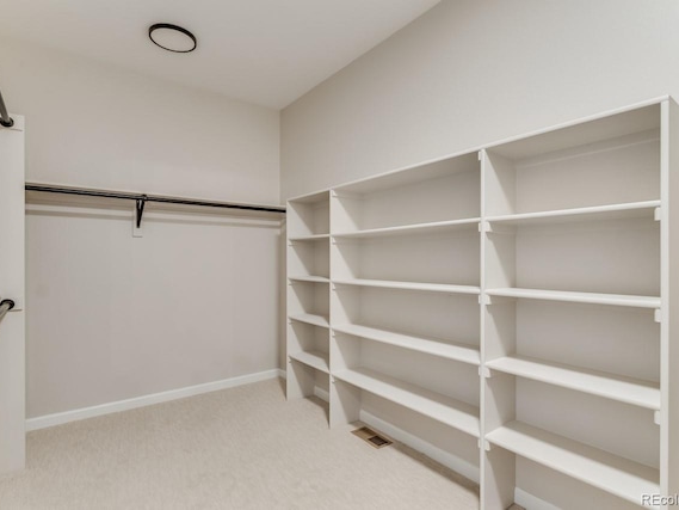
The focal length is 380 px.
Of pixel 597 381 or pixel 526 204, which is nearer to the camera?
pixel 597 381

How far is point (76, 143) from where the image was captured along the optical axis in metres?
2.73

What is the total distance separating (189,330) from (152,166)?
1384 millimetres

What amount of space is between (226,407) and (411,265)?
1814 millimetres

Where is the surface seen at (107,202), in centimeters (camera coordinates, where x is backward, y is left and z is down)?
(-282, 175, -40)

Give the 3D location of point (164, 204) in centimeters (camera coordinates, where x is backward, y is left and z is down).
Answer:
(-306, 143, -41)

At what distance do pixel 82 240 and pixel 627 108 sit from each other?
3.21 metres

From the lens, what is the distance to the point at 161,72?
2.98 meters

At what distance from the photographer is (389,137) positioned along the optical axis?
252 cm

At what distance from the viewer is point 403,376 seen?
2446 millimetres

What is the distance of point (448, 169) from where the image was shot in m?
2.03

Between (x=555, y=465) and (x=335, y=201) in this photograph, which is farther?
(x=335, y=201)

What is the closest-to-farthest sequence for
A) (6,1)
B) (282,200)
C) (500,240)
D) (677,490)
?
(677,490), (500,240), (6,1), (282,200)

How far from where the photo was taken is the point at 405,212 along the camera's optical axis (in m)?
2.42

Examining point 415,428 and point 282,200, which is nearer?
point 415,428

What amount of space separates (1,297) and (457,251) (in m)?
2.50

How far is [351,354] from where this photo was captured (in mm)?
2718

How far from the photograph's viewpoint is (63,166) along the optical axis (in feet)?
8.80

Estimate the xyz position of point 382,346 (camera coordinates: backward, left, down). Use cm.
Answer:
(-260, -30, 63)

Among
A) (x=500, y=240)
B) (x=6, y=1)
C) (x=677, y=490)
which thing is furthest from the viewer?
(x=6, y=1)

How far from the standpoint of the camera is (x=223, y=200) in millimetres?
3387

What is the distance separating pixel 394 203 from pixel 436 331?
33.8 inches

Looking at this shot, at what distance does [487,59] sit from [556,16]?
0.34 metres
